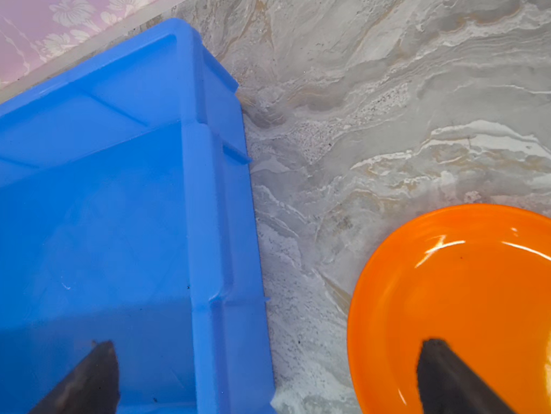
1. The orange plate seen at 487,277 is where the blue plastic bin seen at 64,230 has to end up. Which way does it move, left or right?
right
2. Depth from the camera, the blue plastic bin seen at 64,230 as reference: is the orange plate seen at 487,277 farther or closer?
closer
